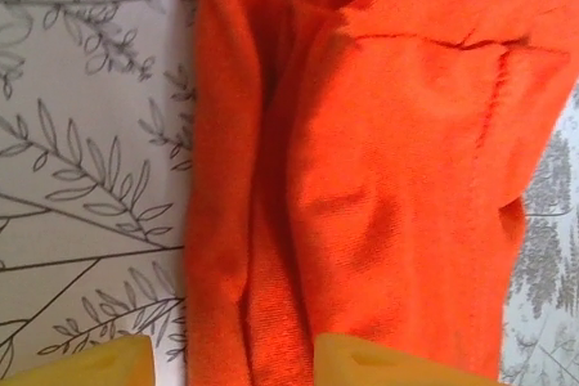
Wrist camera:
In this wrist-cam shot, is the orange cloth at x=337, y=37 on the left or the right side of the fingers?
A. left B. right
B

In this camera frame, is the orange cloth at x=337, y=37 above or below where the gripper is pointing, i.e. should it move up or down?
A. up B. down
A

